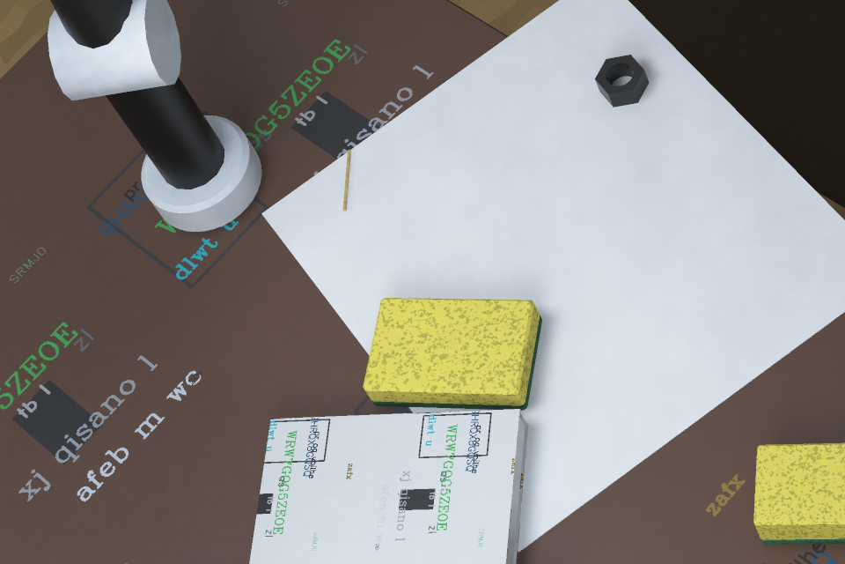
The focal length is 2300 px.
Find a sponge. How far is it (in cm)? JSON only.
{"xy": [453, 353], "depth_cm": 158.9}
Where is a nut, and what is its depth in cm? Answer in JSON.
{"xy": [620, 70], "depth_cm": 169.2}
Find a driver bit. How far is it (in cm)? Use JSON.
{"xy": [347, 181], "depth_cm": 172.0}
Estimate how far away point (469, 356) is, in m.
1.584
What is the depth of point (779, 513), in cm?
145.4
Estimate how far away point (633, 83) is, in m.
1.672
